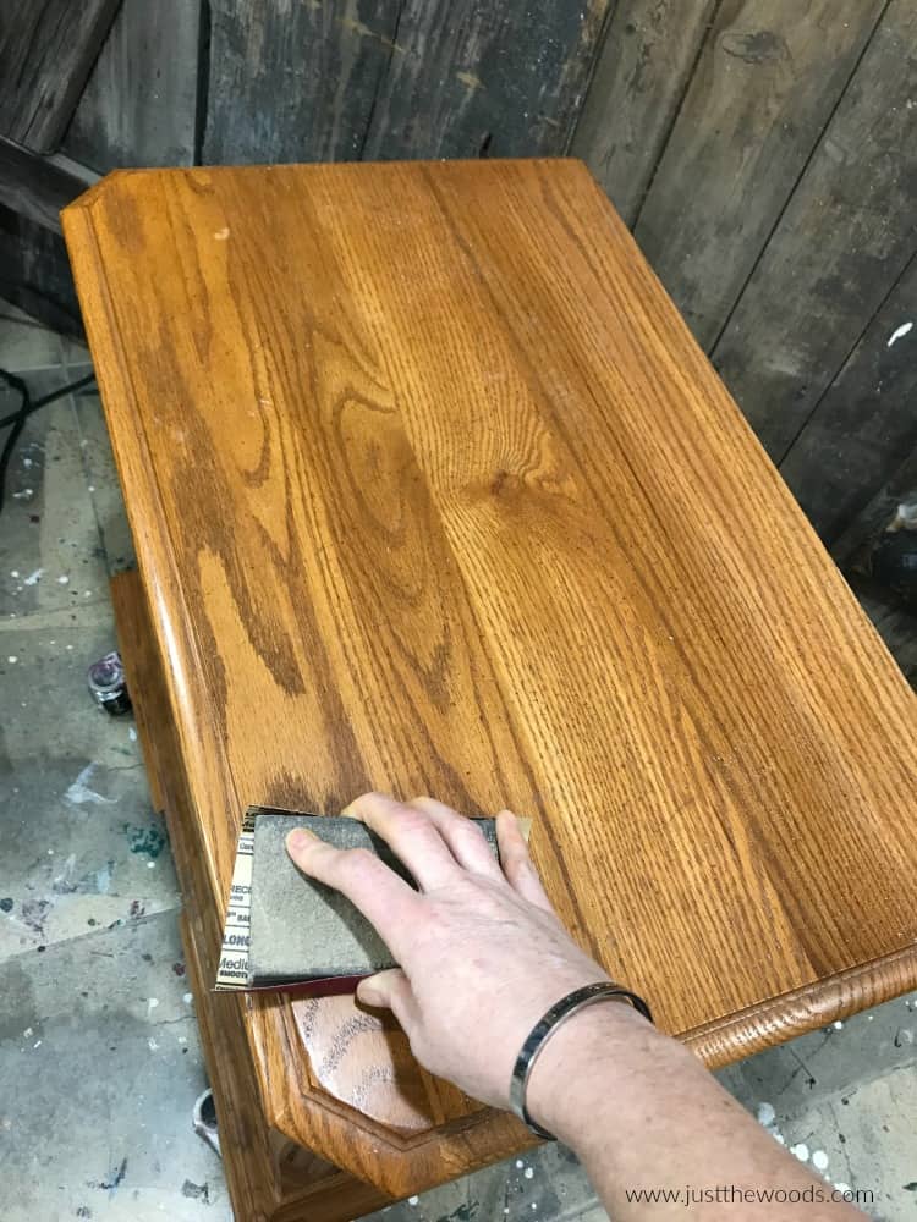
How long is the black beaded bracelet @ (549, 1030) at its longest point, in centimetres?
around 6.4 centimetres
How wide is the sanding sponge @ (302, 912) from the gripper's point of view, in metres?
around 0.080 metres
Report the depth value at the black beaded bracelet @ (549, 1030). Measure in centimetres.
around 50.2 centimetres
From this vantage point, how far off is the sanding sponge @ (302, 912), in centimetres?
around 57.0 centimetres
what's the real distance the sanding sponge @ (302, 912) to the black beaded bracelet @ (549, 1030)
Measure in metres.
around 0.130 metres
